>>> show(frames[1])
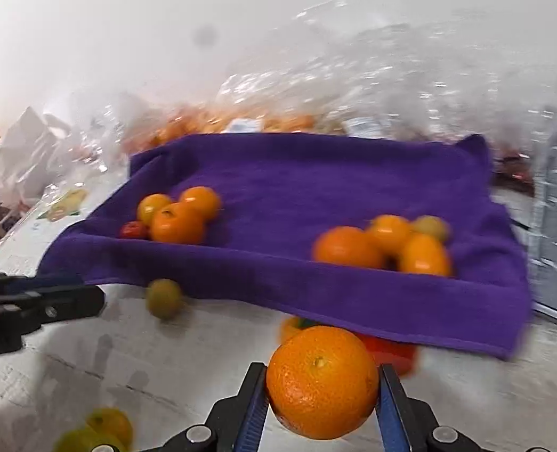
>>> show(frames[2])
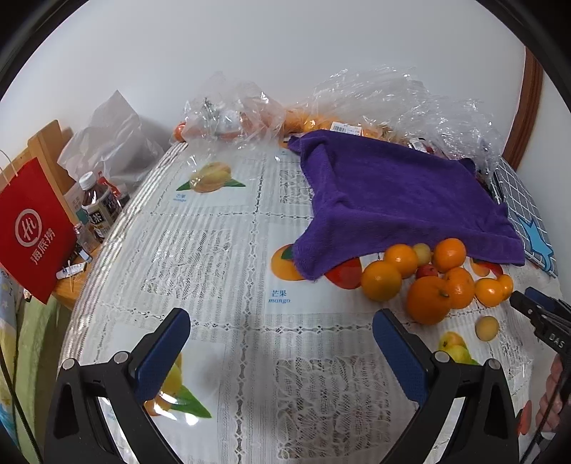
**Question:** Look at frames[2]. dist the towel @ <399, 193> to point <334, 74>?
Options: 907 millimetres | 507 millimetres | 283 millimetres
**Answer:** 283 millimetres

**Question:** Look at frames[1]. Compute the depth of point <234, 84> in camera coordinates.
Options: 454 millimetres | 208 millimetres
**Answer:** 454 millimetres

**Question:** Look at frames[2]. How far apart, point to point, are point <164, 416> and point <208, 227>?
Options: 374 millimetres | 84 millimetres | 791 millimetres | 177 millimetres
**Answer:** 177 millimetres

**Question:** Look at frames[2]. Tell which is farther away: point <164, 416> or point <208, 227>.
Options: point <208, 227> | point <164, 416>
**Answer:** point <208, 227>

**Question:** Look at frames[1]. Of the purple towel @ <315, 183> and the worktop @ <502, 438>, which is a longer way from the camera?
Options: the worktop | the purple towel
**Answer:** the purple towel

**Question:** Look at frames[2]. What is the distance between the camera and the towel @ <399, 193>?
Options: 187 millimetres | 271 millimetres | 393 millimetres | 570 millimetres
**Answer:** 271 millimetres

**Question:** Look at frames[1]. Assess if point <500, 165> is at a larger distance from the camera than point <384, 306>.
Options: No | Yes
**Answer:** Yes

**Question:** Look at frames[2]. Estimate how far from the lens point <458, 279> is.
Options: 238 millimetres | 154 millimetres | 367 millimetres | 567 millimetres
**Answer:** 154 millimetres

